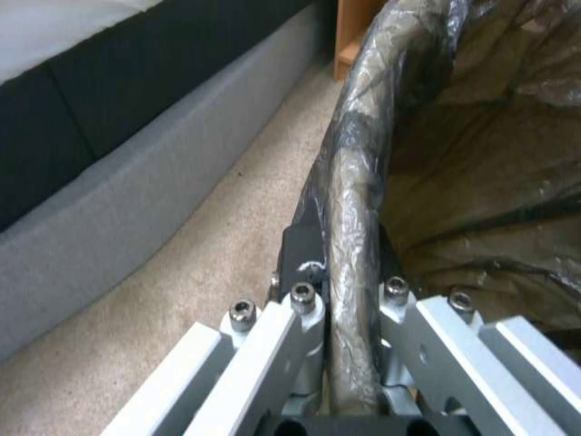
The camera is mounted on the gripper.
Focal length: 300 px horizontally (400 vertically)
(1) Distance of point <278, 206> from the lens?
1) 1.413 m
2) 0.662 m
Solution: 2)
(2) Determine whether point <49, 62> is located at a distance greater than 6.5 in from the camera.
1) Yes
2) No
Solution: 1)
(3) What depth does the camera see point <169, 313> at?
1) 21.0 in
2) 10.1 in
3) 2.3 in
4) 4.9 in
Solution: 1)
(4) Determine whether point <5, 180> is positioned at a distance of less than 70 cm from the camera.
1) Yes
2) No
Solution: 1)
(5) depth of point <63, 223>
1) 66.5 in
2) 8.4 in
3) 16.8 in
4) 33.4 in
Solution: 3)
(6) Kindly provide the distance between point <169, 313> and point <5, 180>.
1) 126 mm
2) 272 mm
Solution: 2)
